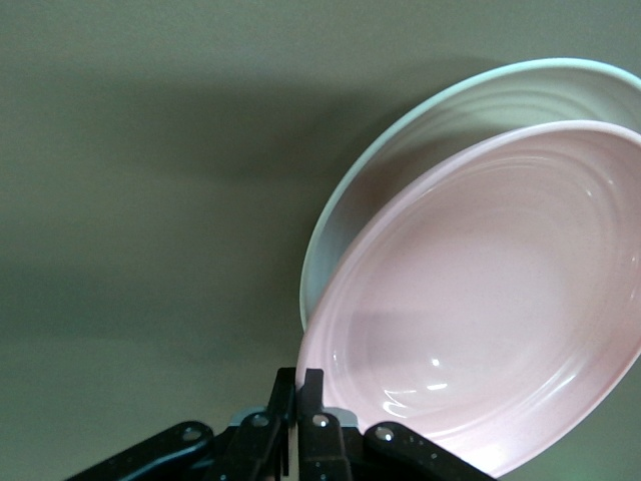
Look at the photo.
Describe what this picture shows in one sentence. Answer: A black gripper is at the rim of a glossy pink dish that overlaps a pale green one, against a plain grey-green surface.
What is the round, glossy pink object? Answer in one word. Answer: Plate
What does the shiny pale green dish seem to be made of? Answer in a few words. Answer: Glazed ceramic
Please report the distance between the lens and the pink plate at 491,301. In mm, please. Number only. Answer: 180
